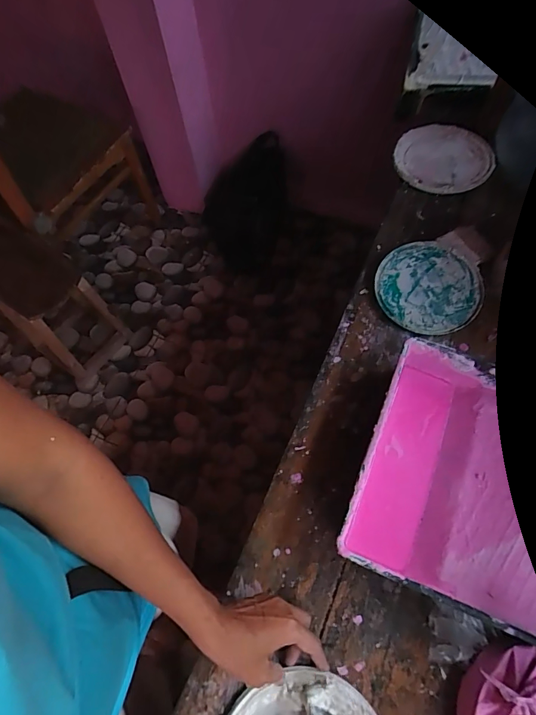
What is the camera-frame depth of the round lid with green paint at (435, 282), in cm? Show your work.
Edges: (374, 288), (484, 289)
Actual size parallel to the image plane ≈ 17.2 cm
Size in pixels = √((484 − 374)² + (289 − 288)²) = 110 px
Focal length ≈ 400 px
Distance = focal length × actual size ÷ size in pixels = 400 × 17.2 ÷ 110 = 62.5 cm
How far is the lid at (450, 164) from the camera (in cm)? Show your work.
Edges: (393, 159), (495, 159)
Actual size parallel to the image plane ≈ 19.4 cm
Size in pixels = 495 − 393 = 102 px
Distance = focal length × actual size ÷ size in pixels = 400 × 19.4 ÷ 102 = 76.1 cm
